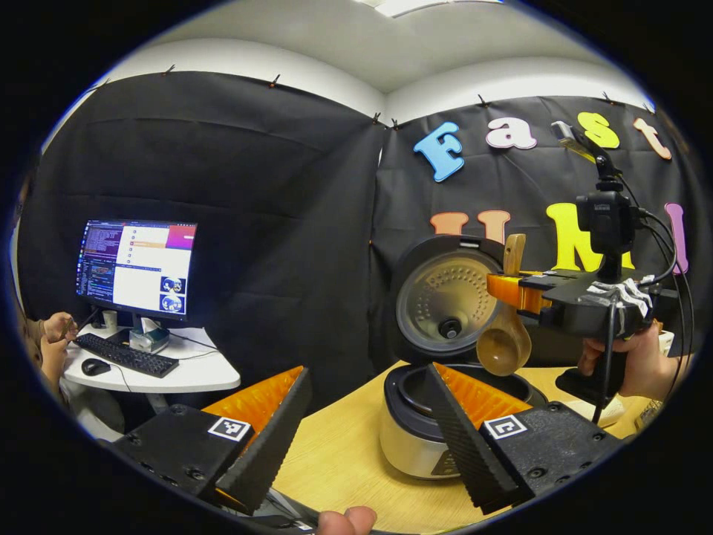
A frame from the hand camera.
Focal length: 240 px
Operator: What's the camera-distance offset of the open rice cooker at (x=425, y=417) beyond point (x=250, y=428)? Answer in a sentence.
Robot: My estimate is 0.12 meters.
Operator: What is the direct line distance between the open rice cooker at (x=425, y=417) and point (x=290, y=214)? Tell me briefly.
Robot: 0.84 meters
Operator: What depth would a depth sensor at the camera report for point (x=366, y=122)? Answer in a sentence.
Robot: It's 1.02 meters away.
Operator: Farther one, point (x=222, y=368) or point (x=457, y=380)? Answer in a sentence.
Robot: Point (x=222, y=368) is more distant.
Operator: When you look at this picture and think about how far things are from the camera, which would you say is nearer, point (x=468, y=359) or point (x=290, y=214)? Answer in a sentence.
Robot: Point (x=468, y=359) is closer to the camera.
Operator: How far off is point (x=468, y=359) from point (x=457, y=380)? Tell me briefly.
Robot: Around 0.29 meters, point to point.
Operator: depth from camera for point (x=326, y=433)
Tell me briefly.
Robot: 0.29 meters from the camera.
